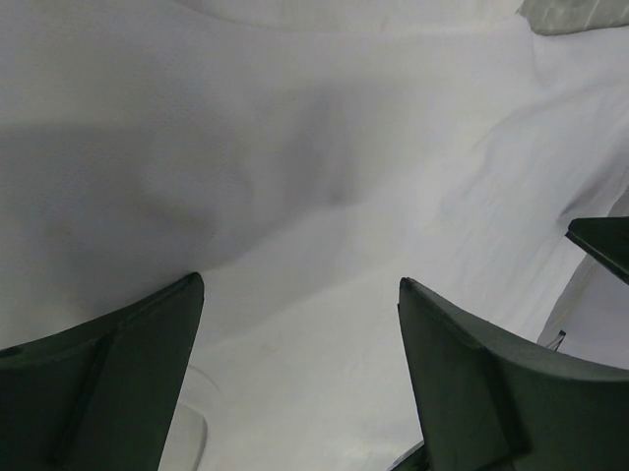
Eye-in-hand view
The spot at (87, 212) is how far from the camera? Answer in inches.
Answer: 4.4 inches
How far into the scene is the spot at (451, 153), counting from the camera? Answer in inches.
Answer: 8.1 inches
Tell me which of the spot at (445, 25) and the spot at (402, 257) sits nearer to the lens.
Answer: the spot at (445, 25)
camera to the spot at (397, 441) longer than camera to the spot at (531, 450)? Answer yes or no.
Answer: yes
